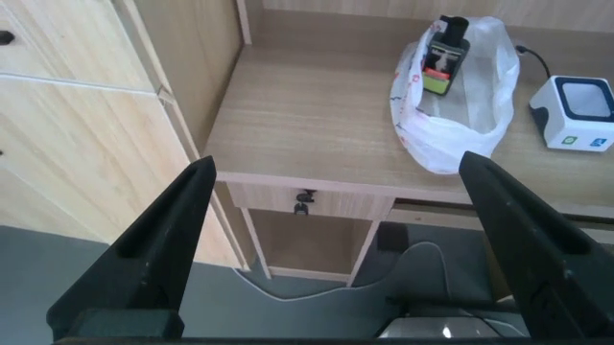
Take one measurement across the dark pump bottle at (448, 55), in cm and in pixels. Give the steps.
True span ≈ 6.1 cm
Endpoints: (428, 46), (462, 61)
Apparent span = √((462 − 428)² + (61 − 46)²) = 37 px
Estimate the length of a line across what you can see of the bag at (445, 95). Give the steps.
True span ≈ 19.6 cm
Endpoints: (390, 95), (511, 95)
Apparent span = 511 − 390 = 121 px
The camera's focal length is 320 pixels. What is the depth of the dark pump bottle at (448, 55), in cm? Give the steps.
Distance from the camera = focal length × true span / apparent span = 320 × 6.1 / 37 = 52.8 cm
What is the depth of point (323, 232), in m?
1.09
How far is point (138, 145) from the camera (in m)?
0.55
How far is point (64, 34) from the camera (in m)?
0.38
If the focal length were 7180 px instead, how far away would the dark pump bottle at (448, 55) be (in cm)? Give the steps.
Distance from the camera = focal length × true span / apparent span = 7180 × 6.1 / 37 = 1183.7 cm
